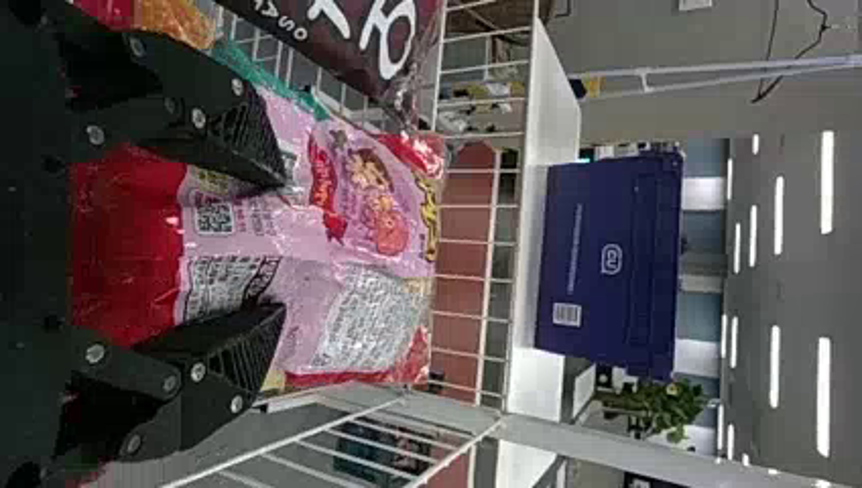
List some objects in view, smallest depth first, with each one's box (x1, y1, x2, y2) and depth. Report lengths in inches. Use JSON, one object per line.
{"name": "dark blue box", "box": [535, 152, 683, 380], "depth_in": 42.3}
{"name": "green potted plant", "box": [596, 380, 707, 443], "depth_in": 310.9}

